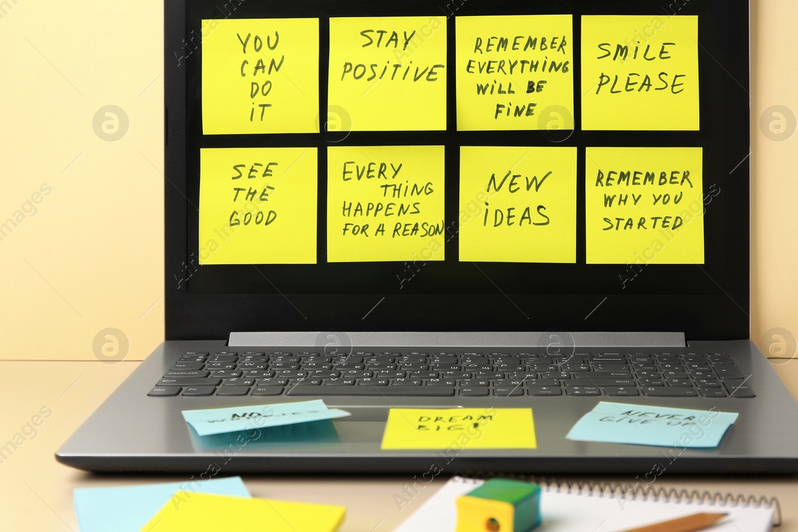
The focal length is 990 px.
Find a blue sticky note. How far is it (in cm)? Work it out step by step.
Pixel: (653, 425)
Edges: (575, 423), (728, 427)
Size in pixels = sqrt((728 - 575)^2 + (427 - 423)^2) = 153 px
Actual size ≈ 7.6 cm
Distance = focal length * actual size / size in pixels = 990 * 7.6 / 153 = 49.2 cm
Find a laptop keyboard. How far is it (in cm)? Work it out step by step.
Pixel: (456, 376)
Edges: (149, 394), (745, 376)
Size in pixels = sqrt((745 - 149)^2 + (394 - 376)^2) = 596 px
Actual size ≈ 34.3 cm
Distance = focal length * actual size / size in pixels = 990 * 34.3 / 596 = 57.0 cm
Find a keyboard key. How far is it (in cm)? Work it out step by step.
Pixel: (371, 392)
Edges: (287, 392), (487, 389)
Size in pixels = sqrt((487 - 287)^2 + (392 - 389)^2) = 200 px
Actual size ≈ 11.0 cm
Distance = focal length * actual size / size in pixels = 990 * 11.0 / 200 = 54.5 cm
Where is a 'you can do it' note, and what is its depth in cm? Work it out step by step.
Pixel: (260, 75)
Edges: (201, 92), (318, 59)
Size in pixels = sqrt((318 - 201)^2 + (92 - 59)^2) = 122 px
Actual size ≈ 8.2 cm
Distance = focal length * actual size / size in pixels = 990 * 8.2 / 122 = 66.5 cm
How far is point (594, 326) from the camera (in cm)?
65.6
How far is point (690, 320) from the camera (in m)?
0.658
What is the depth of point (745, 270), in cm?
66.4
